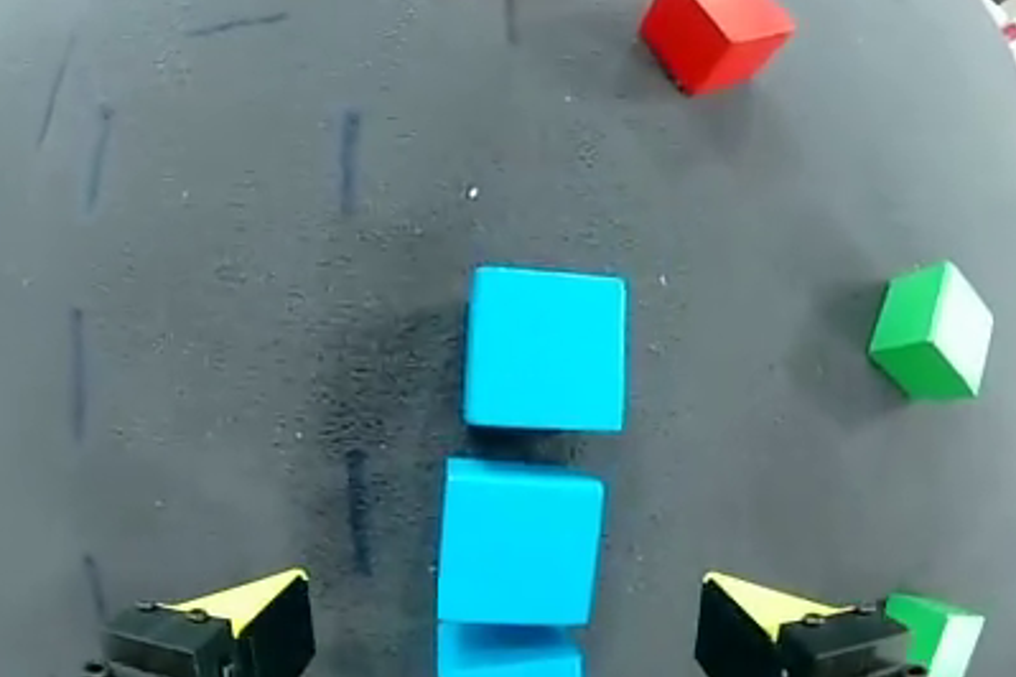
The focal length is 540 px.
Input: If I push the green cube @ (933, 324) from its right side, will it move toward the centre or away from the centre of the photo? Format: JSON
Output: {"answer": "toward the centre"}
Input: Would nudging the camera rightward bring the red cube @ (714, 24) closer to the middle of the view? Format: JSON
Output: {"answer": "yes"}
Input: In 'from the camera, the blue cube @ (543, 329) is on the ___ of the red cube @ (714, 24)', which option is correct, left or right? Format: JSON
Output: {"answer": "left"}
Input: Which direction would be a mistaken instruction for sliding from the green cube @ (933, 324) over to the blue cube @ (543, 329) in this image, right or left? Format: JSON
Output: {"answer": "right"}
